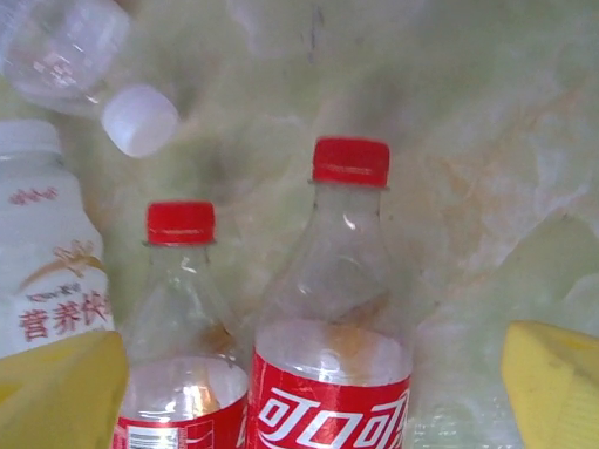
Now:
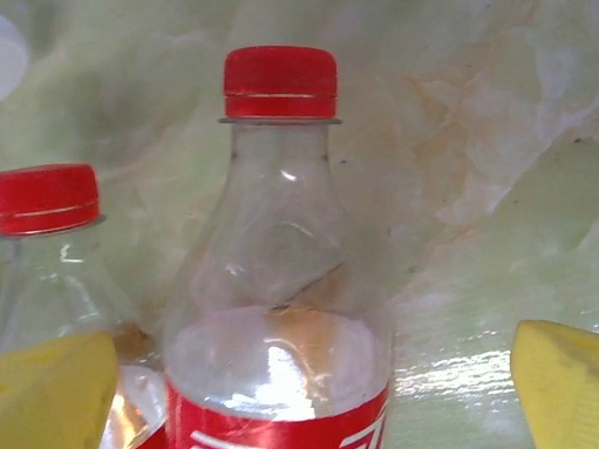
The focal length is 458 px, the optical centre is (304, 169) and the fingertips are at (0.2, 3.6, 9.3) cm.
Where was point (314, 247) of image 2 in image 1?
[364, 279]
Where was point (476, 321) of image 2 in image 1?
[483, 349]
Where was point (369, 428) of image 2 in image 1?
[393, 404]
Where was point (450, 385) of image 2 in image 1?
[461, 397]
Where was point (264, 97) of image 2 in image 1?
[340, 169]
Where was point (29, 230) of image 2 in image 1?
[170, 242]
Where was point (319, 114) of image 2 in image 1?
[375, 183]
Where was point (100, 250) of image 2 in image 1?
[209, 264]
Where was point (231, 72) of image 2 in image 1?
[319, 150]
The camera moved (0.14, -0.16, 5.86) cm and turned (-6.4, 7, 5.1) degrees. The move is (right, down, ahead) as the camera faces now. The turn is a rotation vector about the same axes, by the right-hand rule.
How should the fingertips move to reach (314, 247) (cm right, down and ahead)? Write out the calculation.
Match in image 1: (364, 279)
Lens distortion: small
With the camera's turn undone = (364, 279) rotated by (6.4, -7, -5.1) degrees = (314, 222)
Disparity in y = 222 - 247 = -25 px
Pixels from centre = 222 - 169 = 53 px
Depth = (focal length * move down - pixels from centre * move ahead) / disparity = (458 * (-0.16) - 53 * 5.86) / (-25) = (-73.28 - 310.58) / (-25) = -383.86 / (-25) = 15.4 cm
Right of the camera = (x - centre x) * depth / focal length = (314 - 304) * 15.4 / 458 = 0.3 cm
Down from the camera = (y - centre y) * depth / focal length = (247 - 169) * 15.4 / 458 = 2.6 cm
From the fingertips = (right, down, depth) - fingertips = (0.3, 2.6, 15.4) - (0.2, 3.6, 9.3) = (0.1, -1.0, 6.1) cm
If I closed now, would that point be between the fingertips? no
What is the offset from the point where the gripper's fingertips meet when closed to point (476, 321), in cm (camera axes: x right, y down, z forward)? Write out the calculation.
Match in image 1: (483, 349)
Lens distortion: small
With the camera's turn undone = (483, 349) rotated by (6.4, -7, -5.1) degrees = (428, 274)
Disparity in x = 428 - 476 = -48 px
Pixels from centre = 428 - 304 = 124 px
Depth = (focal length * move right - pixels from centre * move ahead) / disparity = (458 * 0.14 - 124 * 5.86) / (-48) = (64.12 - 726.64) / (-48) = -662.52 / (-48) = 13.8 cm
Right of the camera = (x - centre x) * depth / focal length = (476 - 304) * 13.8 / 458 = 5.2 cm
Down from the camera = (y - centre y) * depth / focal length = (321 - 169) * 13.8 / 458 = 4.6 cm
From the fingertips = (right, down, depth) - fingertips = (5.2, 4.6, 13.8) - (0.2, 3.6, 9.3) = (5.0, 1.0, 4.5) cm
If I closed now, would that point be between the fingertips? no
